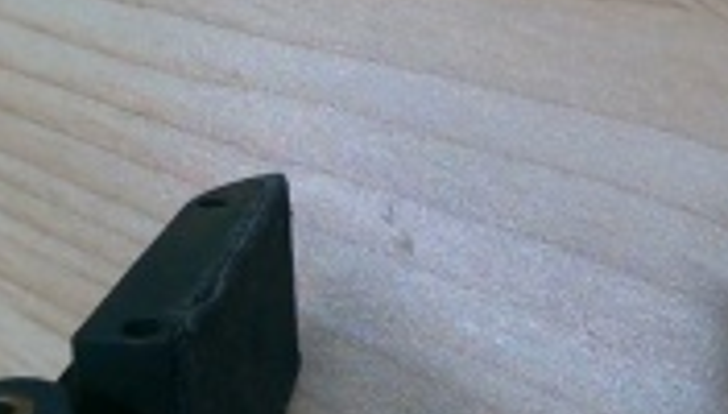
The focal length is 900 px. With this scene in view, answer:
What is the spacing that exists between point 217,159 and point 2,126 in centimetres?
3.1

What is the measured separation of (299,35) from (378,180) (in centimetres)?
2.8

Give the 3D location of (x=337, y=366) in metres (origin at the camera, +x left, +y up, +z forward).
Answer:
(0.003, -0.019, 0.107)

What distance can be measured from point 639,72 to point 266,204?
6.3 centimetres

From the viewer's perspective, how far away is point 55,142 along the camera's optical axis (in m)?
0.13

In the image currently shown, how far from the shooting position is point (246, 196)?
0.09 meters

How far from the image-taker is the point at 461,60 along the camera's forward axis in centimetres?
12.7

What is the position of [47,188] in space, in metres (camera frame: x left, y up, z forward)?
(0.041, 0.002, 0.123)

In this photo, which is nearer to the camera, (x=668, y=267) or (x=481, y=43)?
(x=668, y=267)

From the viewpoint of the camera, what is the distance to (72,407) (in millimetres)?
68

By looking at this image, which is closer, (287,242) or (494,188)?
(287,242)

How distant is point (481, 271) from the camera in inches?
4.36

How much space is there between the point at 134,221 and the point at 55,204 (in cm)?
1.1

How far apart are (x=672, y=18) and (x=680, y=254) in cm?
3.9

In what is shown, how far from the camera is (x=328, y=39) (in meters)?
0.13

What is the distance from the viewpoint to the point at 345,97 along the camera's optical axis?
4.96 inches

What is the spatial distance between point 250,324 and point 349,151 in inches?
1.82

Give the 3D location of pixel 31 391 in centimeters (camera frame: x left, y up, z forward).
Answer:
(2.4, -1.3, 6.8)

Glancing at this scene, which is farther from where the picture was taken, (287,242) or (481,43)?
(481,43)

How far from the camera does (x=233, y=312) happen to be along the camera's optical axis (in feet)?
0.25

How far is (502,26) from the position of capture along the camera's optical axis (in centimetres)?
13.0
